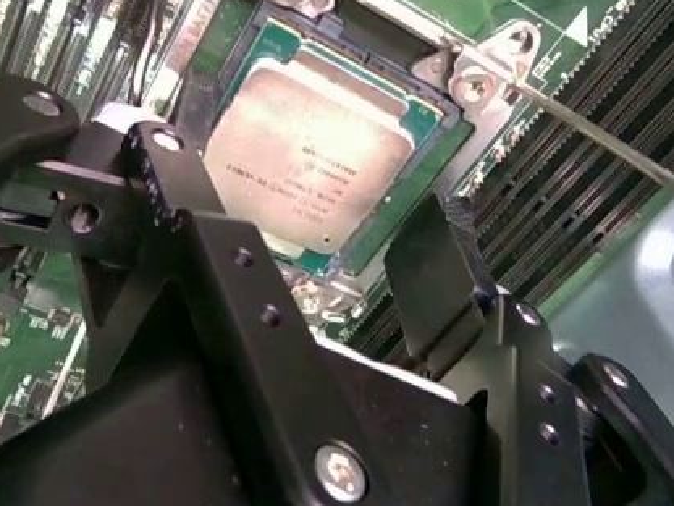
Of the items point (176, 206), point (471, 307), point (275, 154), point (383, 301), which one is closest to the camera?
point (176, 206)

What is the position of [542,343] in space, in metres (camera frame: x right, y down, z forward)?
(0.035, 0.015, 0.114)

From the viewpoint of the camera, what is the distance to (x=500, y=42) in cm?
13.9

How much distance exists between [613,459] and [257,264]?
67 mm

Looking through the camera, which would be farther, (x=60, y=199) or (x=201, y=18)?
(x=201, y=18)

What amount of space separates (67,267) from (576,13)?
0.455ft

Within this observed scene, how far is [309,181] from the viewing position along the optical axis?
14.8 cm

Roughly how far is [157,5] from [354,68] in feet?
0.143

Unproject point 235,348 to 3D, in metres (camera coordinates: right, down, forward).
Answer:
(-0.011, 0.011, 0.072)

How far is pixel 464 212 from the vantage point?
0.146 metres

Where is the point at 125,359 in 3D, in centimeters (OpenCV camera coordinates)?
(-3.1, 1.6, 9.4)

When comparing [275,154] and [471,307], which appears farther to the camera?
[275,154]

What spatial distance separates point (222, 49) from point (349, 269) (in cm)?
6.8

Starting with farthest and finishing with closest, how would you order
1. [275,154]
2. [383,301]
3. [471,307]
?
[383,301] > [275,154] > [471,307]

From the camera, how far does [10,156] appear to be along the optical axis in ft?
0.283

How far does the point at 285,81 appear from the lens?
0.134 meters

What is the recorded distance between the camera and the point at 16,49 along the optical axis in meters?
0.127

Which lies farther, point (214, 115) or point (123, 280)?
point (214, 115)

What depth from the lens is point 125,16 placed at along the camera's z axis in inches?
4.99

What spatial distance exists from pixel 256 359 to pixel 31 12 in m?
0.097

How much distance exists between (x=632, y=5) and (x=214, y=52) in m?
0.090

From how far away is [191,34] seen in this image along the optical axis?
0.131 meters

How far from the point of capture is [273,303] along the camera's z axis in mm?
80
